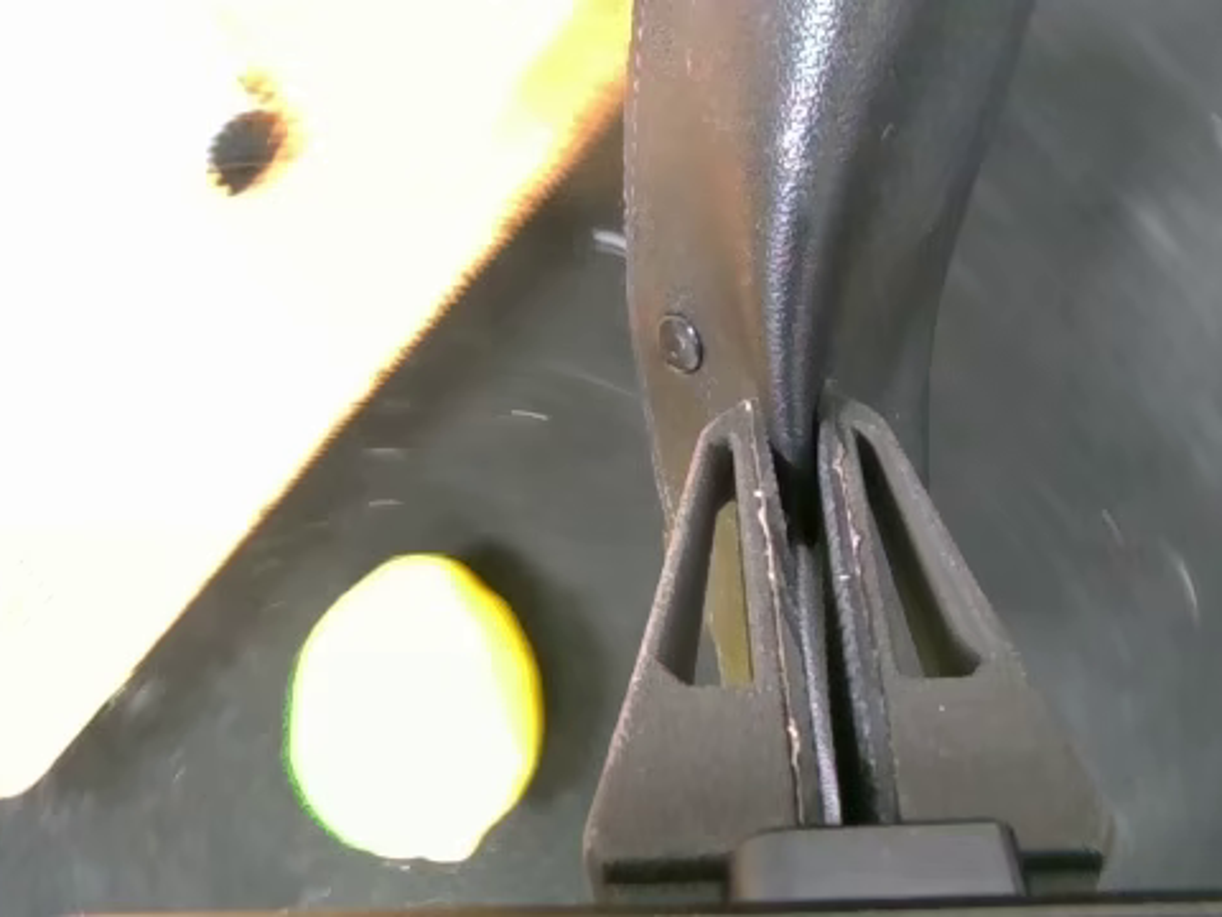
the yellow lemon physical width (cm): 8
